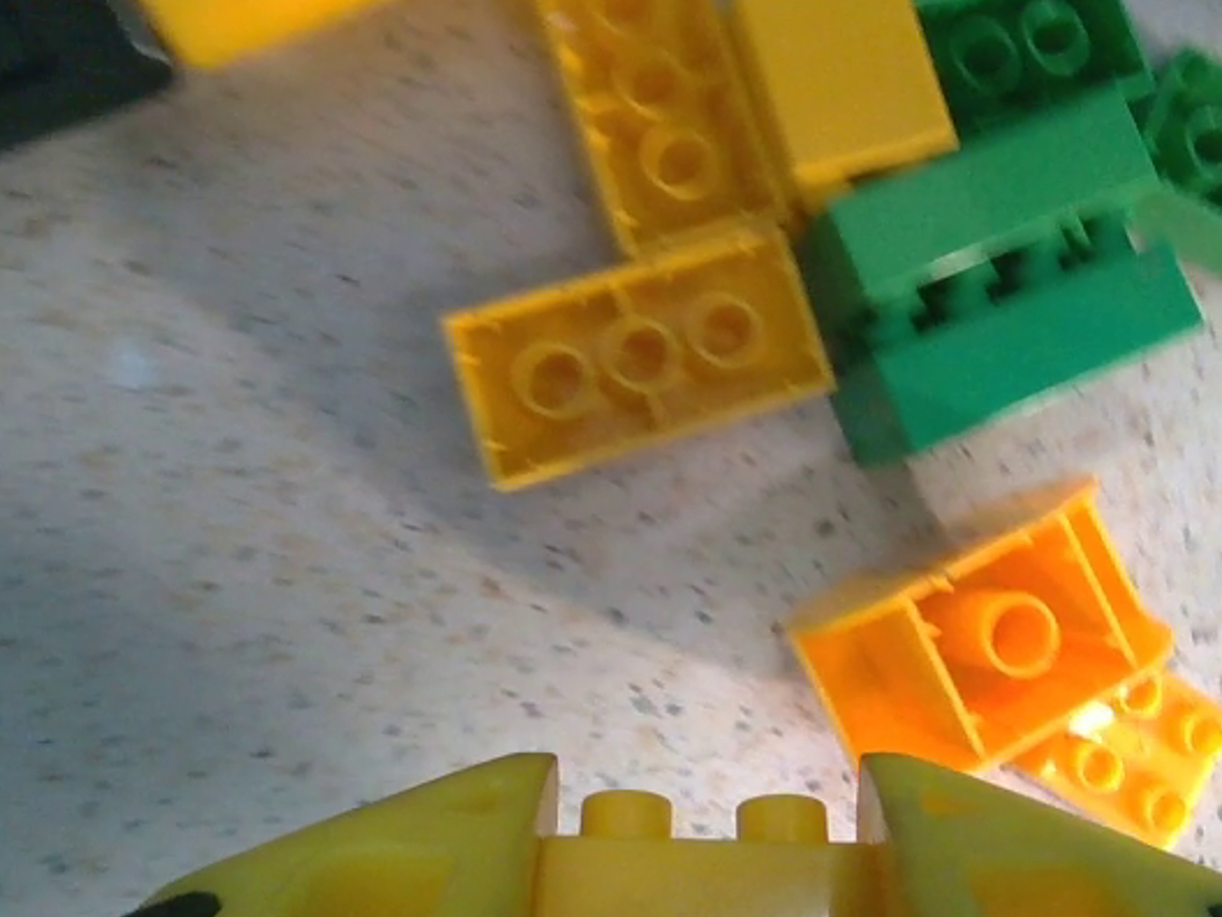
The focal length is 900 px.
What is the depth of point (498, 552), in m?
0.177
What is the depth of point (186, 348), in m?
0.172
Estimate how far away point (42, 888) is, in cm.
16.1
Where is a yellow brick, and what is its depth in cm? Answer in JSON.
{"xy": [829, 40], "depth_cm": 16.2}
